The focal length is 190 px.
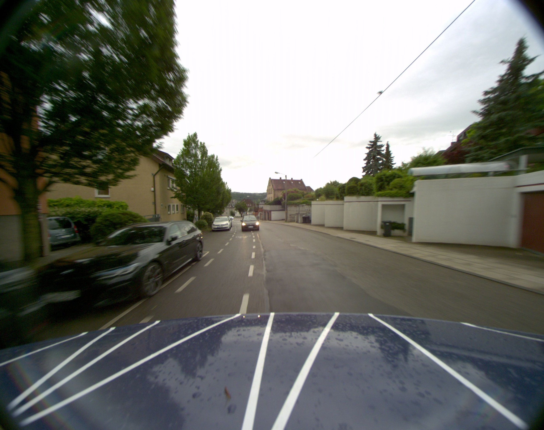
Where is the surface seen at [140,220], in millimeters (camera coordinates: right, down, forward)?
(-5728, 143, 8237)

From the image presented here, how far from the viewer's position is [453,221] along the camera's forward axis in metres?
8.13

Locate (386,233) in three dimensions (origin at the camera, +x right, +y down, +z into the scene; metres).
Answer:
(6.56, 0.92, 11.04)

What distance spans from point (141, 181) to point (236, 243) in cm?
1248

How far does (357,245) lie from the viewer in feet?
29.0

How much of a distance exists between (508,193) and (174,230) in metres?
12.1

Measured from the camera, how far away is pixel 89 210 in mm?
11971

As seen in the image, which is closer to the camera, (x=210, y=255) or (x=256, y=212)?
(x=210, y=255)

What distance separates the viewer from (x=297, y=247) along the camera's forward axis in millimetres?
8744

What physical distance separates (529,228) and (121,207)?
2061 cm

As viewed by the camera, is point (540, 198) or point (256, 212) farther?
point (256, 212)

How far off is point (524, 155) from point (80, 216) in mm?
21606

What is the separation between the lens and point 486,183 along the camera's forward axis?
7575mm

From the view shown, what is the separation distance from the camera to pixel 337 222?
1899cm

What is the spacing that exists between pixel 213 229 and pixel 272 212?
24861 millimetres

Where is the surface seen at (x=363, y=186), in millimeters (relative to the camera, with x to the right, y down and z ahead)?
(7211, -2457, 15242)

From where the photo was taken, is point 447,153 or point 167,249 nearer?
point 167,249

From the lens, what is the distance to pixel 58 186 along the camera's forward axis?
523 cm

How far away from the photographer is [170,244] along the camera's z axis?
4.75 m

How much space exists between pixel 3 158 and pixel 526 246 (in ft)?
50.7

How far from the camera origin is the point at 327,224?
19.5 meters

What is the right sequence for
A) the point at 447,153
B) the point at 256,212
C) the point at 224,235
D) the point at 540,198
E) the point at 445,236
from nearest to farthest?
1. the point at 540,198
2. the point at 445,236
3. the point at 224,235
4. the point at 447,153
5. the point at 256,212

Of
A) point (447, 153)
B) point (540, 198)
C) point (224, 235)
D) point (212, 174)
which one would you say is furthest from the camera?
point (447, 153)
